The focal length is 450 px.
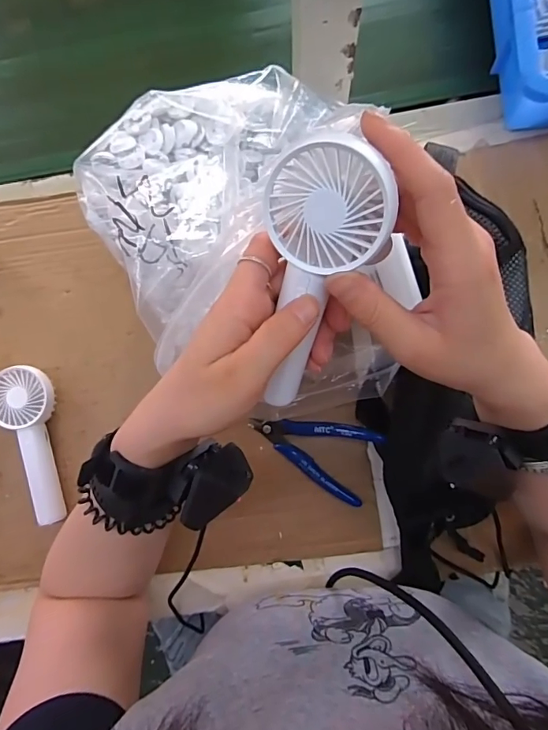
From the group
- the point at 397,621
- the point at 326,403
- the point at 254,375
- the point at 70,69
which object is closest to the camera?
the point at 254,375

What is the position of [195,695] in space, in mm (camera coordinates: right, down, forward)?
(-43, 181, 243)

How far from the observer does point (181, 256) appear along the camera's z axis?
0.998ft

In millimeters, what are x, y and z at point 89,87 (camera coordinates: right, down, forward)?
(-203, -305, 501)

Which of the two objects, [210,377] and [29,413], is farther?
[29,413]

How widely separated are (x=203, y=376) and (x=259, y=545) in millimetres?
251

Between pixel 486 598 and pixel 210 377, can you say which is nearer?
pixel 210 377

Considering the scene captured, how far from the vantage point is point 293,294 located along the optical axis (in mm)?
224

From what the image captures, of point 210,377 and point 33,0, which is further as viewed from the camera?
point 33,0

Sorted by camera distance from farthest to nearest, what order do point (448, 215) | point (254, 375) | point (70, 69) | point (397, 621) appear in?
point (70, 69) > point (397, 621) > point (254, 375) > point (448, 215)

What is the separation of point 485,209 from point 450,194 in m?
0.194

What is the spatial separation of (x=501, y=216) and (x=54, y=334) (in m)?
0.405

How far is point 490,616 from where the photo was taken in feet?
1.673

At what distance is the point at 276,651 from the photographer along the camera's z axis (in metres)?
0.273

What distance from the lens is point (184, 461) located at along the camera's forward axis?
28.3cm

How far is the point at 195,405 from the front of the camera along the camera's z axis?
223 millimetres

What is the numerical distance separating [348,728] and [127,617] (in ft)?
0.578

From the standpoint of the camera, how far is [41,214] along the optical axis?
1.523 ft

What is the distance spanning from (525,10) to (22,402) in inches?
21.36

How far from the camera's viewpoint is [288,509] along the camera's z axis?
1.355ft

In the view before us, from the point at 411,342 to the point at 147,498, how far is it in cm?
18.3

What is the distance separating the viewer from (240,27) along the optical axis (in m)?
0.498

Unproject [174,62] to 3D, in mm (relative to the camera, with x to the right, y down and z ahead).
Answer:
(-110, -334, 506)
